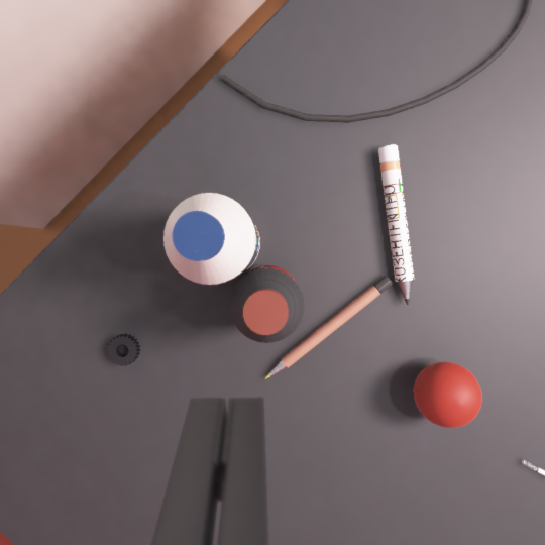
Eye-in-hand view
Question: Follow the gripper's pointing line: does it get within 0.03 m of the bottle @ [209, 238]? Yes or no?
Answer: no

Question: In this camera frame, is the bolt @ [537, 469] above or below where the gripper is pointing, i.e. should it move up or down?
Answer: down

Question: What's the distance between the gripper's fingertips and the gear @ [118, 355] (m)?
Answer: 0.353 m

Question: you're the gripper. is the bottle @ [266, 304] less than 0.1 m from your fingertips? Yes or no?
Answer: no

